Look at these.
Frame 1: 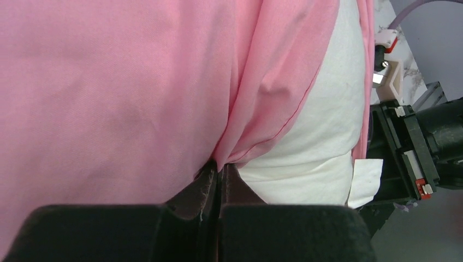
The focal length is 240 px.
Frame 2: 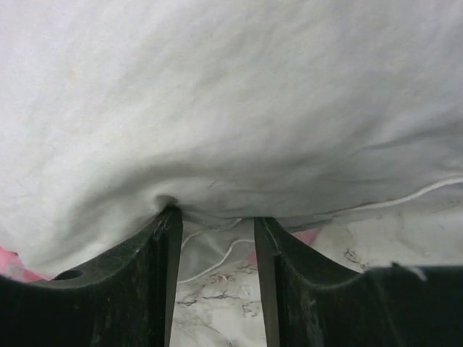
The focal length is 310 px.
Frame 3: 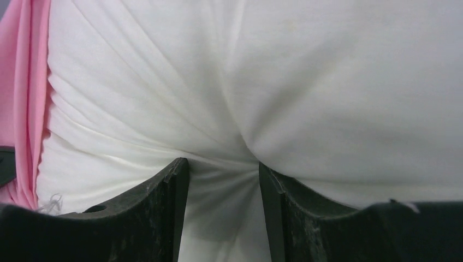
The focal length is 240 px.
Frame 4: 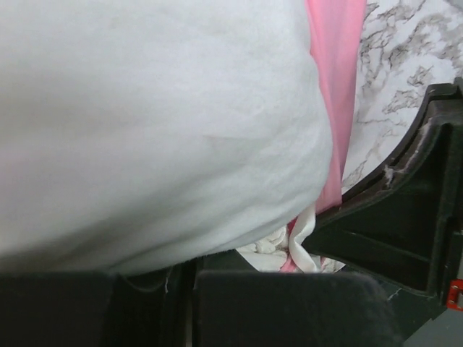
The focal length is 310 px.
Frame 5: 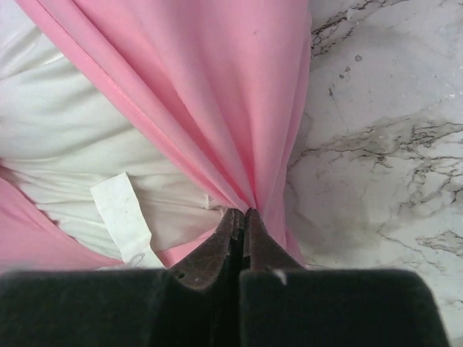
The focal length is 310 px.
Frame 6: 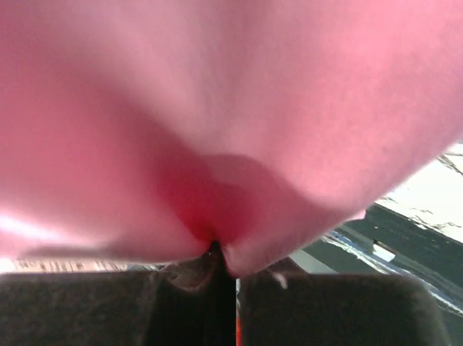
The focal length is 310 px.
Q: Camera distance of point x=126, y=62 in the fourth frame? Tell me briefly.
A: Estimated at 7.5 centimetres.
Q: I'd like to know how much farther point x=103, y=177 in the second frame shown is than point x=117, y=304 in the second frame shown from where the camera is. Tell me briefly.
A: Looks like 4.5 centimetres.
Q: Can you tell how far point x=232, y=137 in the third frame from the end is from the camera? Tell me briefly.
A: 8.5 centimetres from the camera.
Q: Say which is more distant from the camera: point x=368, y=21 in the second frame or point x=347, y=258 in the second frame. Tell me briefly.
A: It's point x=347, y=258 in the second frame.
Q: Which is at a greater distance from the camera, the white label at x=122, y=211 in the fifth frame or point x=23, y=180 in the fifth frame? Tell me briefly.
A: Point x=23, y=180 in the fifth frame, I'd say.
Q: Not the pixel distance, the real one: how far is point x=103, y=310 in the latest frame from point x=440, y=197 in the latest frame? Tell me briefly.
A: Looks like 17.5 centimetres.
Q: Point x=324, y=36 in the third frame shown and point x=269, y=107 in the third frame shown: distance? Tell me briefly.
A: About 3.9 centimetres apart.
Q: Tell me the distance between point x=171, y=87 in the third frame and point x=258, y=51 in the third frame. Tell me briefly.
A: I'd say 5.6 centimetres.
